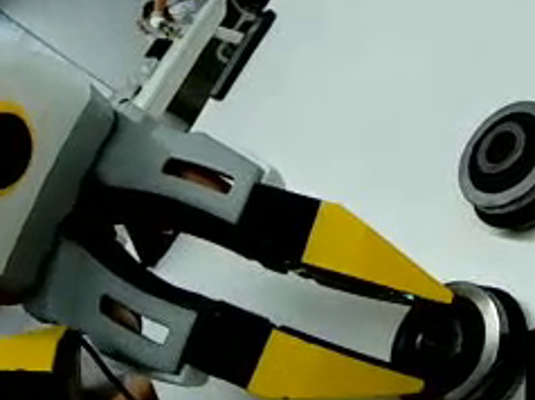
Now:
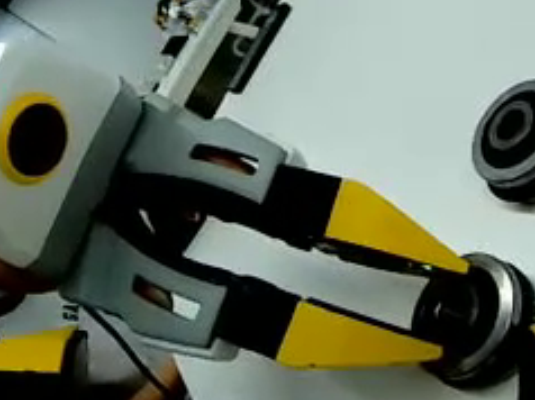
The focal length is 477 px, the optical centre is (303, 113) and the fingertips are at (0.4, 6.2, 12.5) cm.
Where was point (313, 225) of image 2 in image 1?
[290, 249]
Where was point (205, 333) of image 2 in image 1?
[174, 359]
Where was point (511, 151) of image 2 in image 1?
[500, 175]
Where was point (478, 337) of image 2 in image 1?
[462, 371]
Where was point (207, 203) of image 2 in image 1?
[180, 220]
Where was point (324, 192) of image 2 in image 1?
[302, 214]
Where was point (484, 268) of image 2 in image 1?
[469, 297]
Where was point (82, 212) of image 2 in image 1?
[48, 226]
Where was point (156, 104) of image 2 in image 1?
[128, 114]
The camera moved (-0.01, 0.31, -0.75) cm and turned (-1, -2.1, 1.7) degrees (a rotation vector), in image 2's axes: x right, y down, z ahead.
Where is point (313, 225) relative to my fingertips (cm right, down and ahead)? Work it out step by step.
Same point in image 1: (290, 249)
Lens distortion: too large to triangulate
Depth by eye ≈ 14.4 cm
Right of the camera = (x − centre x) × depth / focal length = (313 − 303) × 14.4 / 477 = 0.3 cm
Down from the camera = (y − centre y) × depth / focal length = (225 − 113) × 14.4 / 477 = 3.4 cm
From the fingertips = (right, down, depth) − fingertips = (0.3, 3.4, 14.4) − (0.4, 6.2, 12.5) = (-0.1, -2.8, 1.9) cm
Between the fingers? no
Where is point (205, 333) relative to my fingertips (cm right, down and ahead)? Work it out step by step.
Same point in image 1: (174, 359)
Lens distortion: too large to triangulate
Depth by eye ≈ 13.2 cm
Right of the camera ≈ -3.0 cm
Down from the camera ≈ 6.7 cm
From the fingertips = (right, down, depth) − fingertips = (-3.0, 6.7, 13.2) − (0.4, 6.2, 12.5) = (-3.4, 0.5, 0.7) cm
Between the fingers? maybe
